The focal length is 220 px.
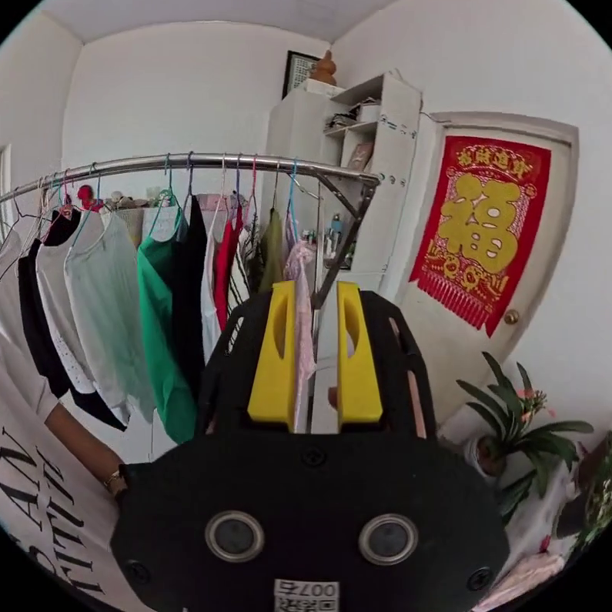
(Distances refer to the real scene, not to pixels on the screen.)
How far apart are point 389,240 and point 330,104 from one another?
1127 millimetres

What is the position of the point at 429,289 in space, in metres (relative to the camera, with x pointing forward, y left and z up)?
(1.228, -0.773, 0.096)

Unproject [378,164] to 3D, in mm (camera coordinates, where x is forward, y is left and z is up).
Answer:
(1011, -410, 786)

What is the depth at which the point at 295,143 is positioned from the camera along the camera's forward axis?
4.268 ft

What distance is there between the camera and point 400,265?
1.344 m

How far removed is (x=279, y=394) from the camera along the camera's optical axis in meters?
0.067

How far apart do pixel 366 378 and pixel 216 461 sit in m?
0.052

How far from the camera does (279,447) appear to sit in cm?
4.9

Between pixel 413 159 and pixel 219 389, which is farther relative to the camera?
pixel 413 159

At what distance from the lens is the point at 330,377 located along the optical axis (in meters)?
1.559

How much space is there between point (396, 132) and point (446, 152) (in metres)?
0.329

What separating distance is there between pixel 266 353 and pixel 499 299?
122.2 cm

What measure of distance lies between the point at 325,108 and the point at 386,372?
6.012 feet

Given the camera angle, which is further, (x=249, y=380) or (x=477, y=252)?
(x=477, y=252)

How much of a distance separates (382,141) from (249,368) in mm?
1340

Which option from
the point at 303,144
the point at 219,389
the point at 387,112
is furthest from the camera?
the point at 303,144

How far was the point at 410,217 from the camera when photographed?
119.2 cm

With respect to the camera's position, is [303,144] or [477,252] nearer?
[477,252]

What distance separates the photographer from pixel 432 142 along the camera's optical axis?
3.008 feet

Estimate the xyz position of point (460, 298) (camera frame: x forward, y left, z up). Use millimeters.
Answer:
(1031, -865, 29)

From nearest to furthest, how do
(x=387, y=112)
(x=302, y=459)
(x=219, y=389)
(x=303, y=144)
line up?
(x=302, y=459), (x=219, y=389), (x=387, y=112), (x=303, y=144)

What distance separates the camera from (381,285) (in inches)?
58.57

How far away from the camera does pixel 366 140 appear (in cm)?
113.2
